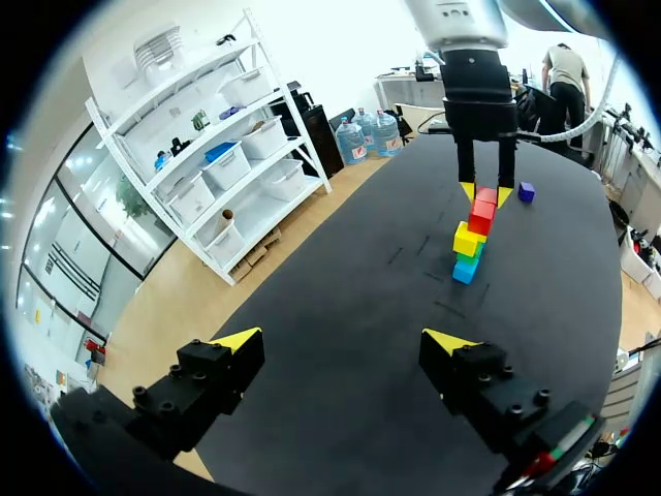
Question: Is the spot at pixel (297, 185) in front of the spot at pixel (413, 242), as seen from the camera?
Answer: no

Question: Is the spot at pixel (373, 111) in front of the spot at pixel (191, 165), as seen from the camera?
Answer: no

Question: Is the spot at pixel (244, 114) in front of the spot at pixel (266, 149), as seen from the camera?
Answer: yes

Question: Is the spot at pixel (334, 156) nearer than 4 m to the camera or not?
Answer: yes

